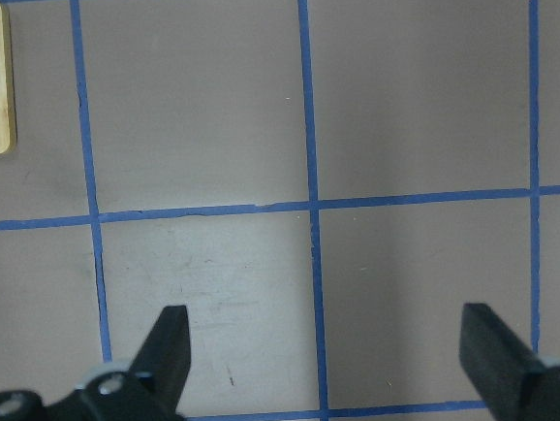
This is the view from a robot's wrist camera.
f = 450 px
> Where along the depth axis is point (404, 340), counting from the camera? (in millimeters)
Point (404, 340) sits about 509 millimeters away.
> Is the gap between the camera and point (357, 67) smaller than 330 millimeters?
No.
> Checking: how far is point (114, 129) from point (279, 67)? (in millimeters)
roughly 190 millimeters
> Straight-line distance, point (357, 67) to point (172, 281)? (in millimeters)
Estimated: 309 millimeters.
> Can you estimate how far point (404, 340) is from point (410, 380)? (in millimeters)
That's roughly 49 millimeters.
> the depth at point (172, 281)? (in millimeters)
Maybe 512 millimeters.
